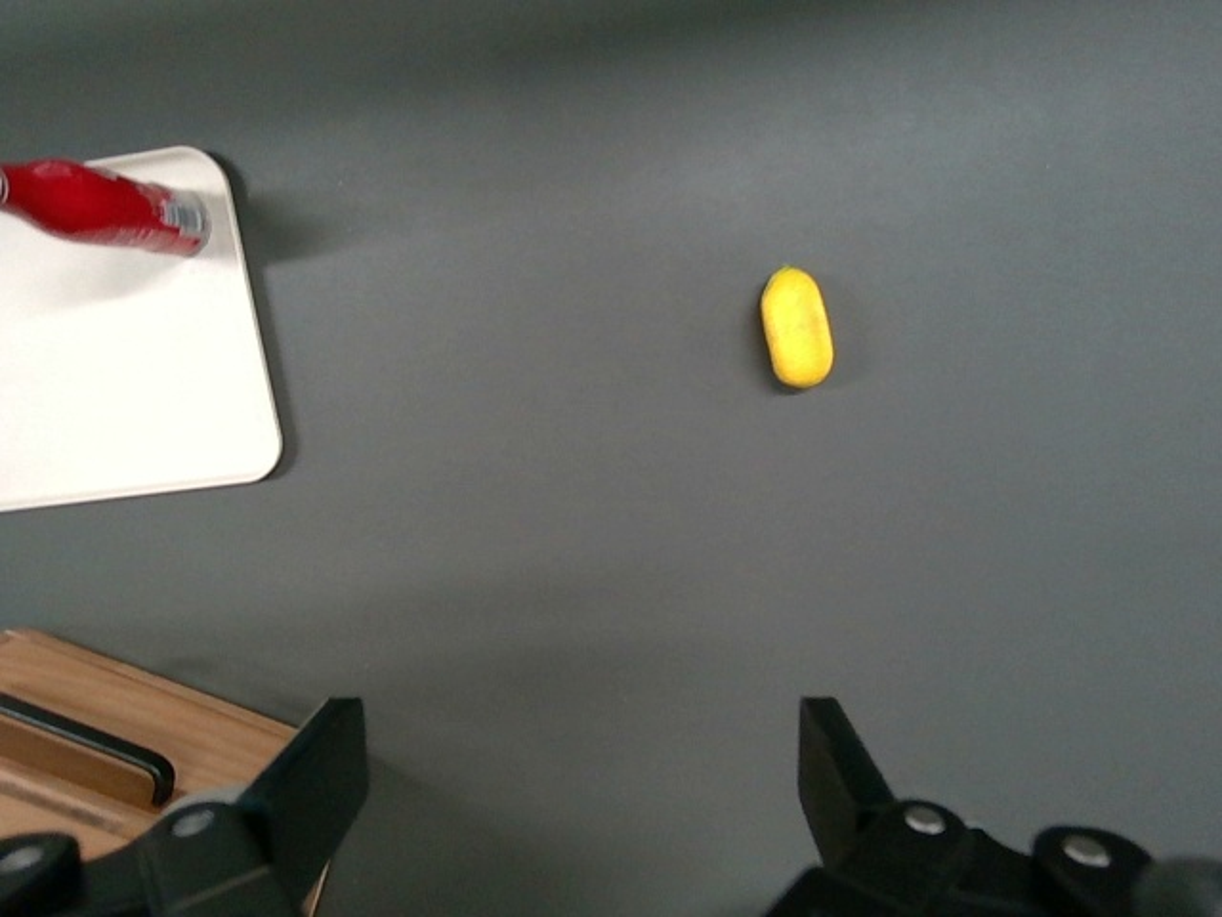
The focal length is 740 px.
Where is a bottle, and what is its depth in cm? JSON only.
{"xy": [73, 201], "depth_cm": 44.9}
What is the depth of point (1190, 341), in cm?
54.7
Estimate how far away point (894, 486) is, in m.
0.58
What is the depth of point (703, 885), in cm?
65.4
